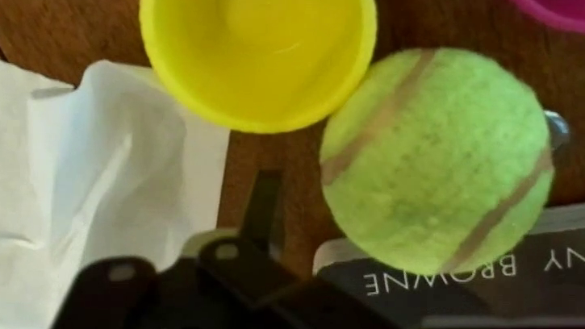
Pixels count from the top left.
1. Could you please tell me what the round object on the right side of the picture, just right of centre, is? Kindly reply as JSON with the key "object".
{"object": "tennis ball"}
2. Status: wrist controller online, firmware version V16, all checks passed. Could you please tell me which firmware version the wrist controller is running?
The wrist controller is running firmware version V16.
3. Quick one: is the tennis ball at (x=436, y=164) under 3 cm wide? (yes/no)
No.
4. Give the depth of the tennis ball at (x=436, y=164) relative to the camera. Answer in a sentence.
The tennis ball at (x=436, y=164) sits about 13.8 cm away.
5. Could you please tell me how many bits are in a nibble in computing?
Four bits
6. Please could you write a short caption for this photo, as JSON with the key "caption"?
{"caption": "A tennis ball beside a yellow container on a brown surface, with white paper to the left"}
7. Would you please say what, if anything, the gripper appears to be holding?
Nothing, it appears
